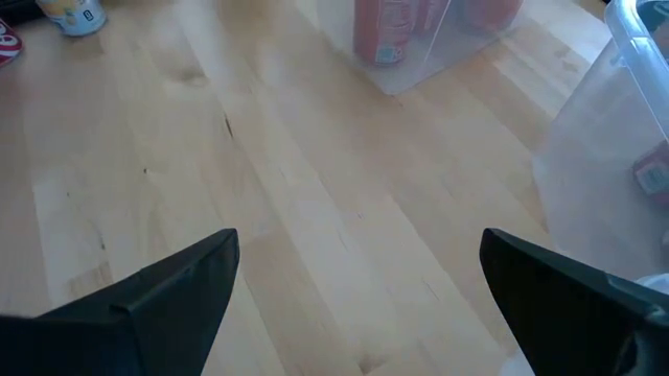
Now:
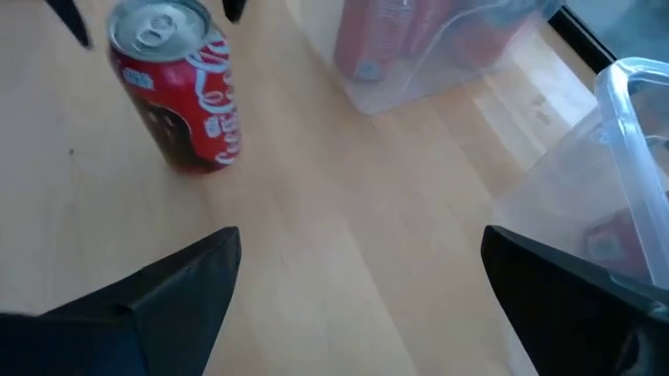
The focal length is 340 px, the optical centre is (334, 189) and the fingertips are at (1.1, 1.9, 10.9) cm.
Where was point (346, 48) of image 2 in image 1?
[363, 38]
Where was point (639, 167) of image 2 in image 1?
[659, 80]
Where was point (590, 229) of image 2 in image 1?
[636, 163]
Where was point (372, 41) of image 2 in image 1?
[387, 25]
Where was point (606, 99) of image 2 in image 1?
[618, 25]
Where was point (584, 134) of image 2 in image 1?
[607, 67]
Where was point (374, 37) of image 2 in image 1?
[388, 21]
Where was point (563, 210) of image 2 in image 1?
[603, 149]
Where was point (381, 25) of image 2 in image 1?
[392, 8]
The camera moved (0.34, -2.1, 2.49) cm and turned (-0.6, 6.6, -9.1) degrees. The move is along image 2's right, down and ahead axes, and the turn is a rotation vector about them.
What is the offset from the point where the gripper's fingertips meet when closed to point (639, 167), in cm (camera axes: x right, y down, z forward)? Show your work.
Match in image 1: (659, 80)
Lens distortion: small
Corrected for the turn = (659, 80) rotated by (0.6, -6.6, 9.1) degrees = (604, 132)
Parallax in x = 604 - 639 = -35 px
Pixels from centre = 604 - 334 = 270 px
Depth = (focal length * move right - pixels from centre * move ahead) / parallax = (340 * 0.34 - 270 * 2.49) / (-35) = (115.6 - 672.3) / (-35) = -556.7 / (-35) = 15.9 cm
Right of the camera = (x - centre x) * depth / focal length = (639 - 334) * 15.9 / 340 = 14.3 cm
Down from the camera = (y - centre y) * depth / focal length = (167 - 189) * 15.9 / 340 = -1.0 cm
From the fingertips = (right, down, depth) - fingertips = (14.3, -1.0, 15.9) - (1.1, 1.9, 10.9) = (13.2, -2.9, 5.0) cm
Would the fingertips close on that exact spot? no
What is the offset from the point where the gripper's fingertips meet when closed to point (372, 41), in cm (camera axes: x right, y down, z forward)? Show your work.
Match in image 1: (387, 25)
Lens distortion: small
Corrected for the turn = (387, 25) rotated by (0.6, -6.6, 9.1) degrees = (373, 30)
Parallax in y = 30 - 41 = -11 px
Pixels from centre = 30 - 189 = -159 px
Depth = (focal length * move down - pixels from centre * move ahead) / parallax = (340 * (-2.1) - (-159) * 2.49) / (-11) = (-714 - (-395.91)) / (-11) = -318.09 / (-11) = 28.9 cm
Right of the camera = (x - centre x) * depth / focal length = (372 - 334) * 28.9 / 340 = 3.2 cm
Down from the camera = (y - centre y) * depth / focal length = (41 - 189) * 28.9 / 340 = -12.6 cm
From the fingertips = (right, down, depth) - fingertips = (3.2, -12.6, 28.9) - (1.1, 1.9, 10.9) = (2.1, -14.5, 18.0) cm
Would the fingertips close on that exact spot? no
